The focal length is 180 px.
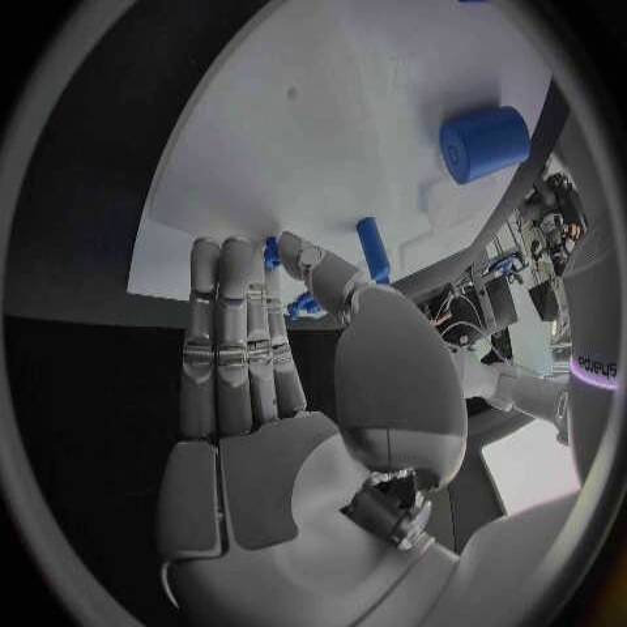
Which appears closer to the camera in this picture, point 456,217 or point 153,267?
point 153,267

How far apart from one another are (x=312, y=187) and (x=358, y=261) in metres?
0.125

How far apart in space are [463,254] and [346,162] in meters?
0.400

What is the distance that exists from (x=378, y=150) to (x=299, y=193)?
5.2 centimetres

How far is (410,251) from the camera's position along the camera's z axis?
8.48 inches

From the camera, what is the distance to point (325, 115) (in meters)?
0.061

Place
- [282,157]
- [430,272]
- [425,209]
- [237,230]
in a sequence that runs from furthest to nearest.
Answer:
1. [430,272]
2. [425,209]
3. [237,230]
4. [282,157]

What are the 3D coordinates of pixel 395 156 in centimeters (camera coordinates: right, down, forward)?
(5.4, -7.9, 8.7)

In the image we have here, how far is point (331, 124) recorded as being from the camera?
0.215 feet

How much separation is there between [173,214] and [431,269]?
0.460m

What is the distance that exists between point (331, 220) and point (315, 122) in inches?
2.76

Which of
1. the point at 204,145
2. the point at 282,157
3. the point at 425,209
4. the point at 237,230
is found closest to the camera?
the point at 204,145

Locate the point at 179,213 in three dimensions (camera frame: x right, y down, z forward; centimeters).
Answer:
(-7.2, -4.4, 7.6)

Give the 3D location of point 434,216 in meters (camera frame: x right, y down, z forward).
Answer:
(0.135, -0.083, 0.153)

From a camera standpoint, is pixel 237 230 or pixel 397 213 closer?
pixel 237 230

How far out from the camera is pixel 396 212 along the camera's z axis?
0.459 feet

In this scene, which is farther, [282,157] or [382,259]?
[382,259]

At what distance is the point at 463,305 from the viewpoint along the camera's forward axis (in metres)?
0.986

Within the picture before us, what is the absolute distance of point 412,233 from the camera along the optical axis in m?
0.179

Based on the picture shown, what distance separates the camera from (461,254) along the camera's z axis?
303 mm

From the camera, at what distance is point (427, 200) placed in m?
0.129

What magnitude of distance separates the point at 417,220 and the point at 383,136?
108 mm

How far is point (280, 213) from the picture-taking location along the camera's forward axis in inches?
4.24
